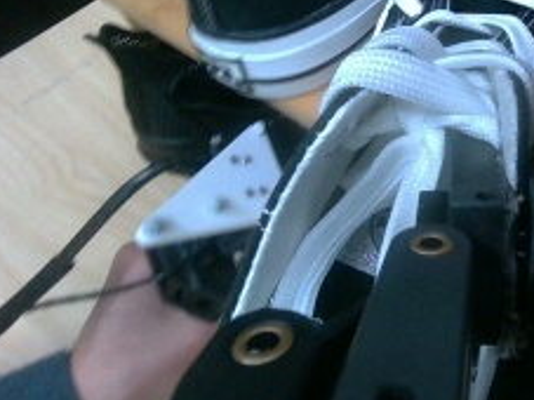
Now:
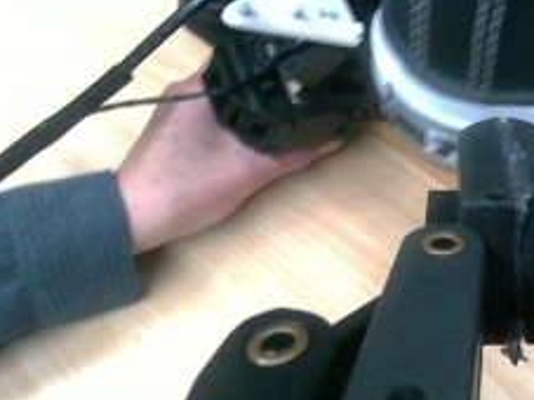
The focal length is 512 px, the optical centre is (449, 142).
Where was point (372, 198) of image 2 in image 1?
hidden
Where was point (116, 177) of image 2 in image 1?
[68, 362]
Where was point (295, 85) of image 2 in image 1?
[238, 253]
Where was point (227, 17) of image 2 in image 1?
[141, 236]
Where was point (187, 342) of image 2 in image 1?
out of view
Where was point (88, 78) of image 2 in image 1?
[55, 219]
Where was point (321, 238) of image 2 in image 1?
hidden
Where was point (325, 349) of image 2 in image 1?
on the gripper
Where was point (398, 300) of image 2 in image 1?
on the gripper
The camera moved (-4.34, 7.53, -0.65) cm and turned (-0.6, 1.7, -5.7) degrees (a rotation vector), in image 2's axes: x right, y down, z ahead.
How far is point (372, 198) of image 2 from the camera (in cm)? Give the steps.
Match in image 1: hidden, so can't triangulate
Depth ≈ 34.8 cm
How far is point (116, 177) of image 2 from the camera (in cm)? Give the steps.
Match in image 1: (68, 362)
Lens distortion: small
Without the rotation = (68, 362) rotated by (0.6, -1.7, 5.7) degrees = (25, 320)
Disparity in y = 320 − 177 = 143 px
Pixels from centre = 320 − 142 = 178 px
Depth = (focal length × move down − pixels from centre × move ahead) / disparity = (512 × 7.53 − 178 × (-0.65)) / 143 = (3855.36 − (-115.7)) / 143 = 3971.06 / 143 = 27.8 cm
